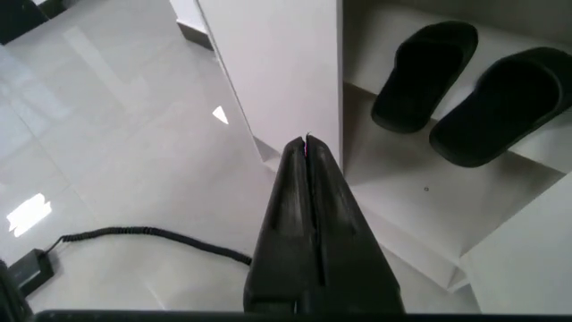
(1) Which is farther away in this picture, the point at [234, 14] or the point at [234, 300]?
Solution: The point at [234, 300].
(2) Which is farther away in this picture, the point at [249, 151] or the point at [221, 306]?
Solution: The point at [249, 151].
(3) Which is farther away in this picture, the point at [217, 37] or the point at [262, 196]?
Solution: The point at [262, 196].
